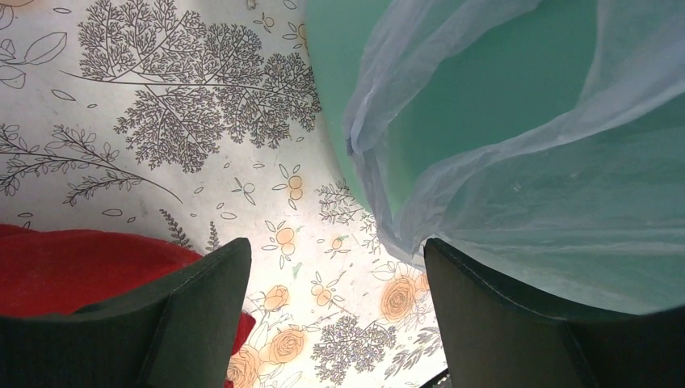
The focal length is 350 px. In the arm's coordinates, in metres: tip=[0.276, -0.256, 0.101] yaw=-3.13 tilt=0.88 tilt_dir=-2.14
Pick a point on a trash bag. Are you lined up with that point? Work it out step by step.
Trash bag: pixel (555, 201)
Spot straight below the gripper: (263, 207)
Gap right in the picture ≈ 0.049 m
Gap up in the picture ≈ 0.021 m
Picture right, in the arm's axes = (cos(yaw), sin(yaw)) = (cos(-3.13), sin(-3.13)) = (-1.000, -0.012)
Picture up, in the arm's axes = (-sin(yaw), cos(yaw)) = (0.012, -1.000)
Move = gap right × picture right + gap up × picture up = 0.049 × (-1.000, -0.012) + 0.021 × (0.012, -1.000) = (-0.049, -0.022) m
Target = tip + move = (0.276, -0.256) + (-0.049, -0.022) = (0.227, -0.278) m
Length of the move = √((-0.049)² + (-0.022)²) = 0.054 m
Lined up (within 0.02 m)? 0.054 ≥ 0.02, so no
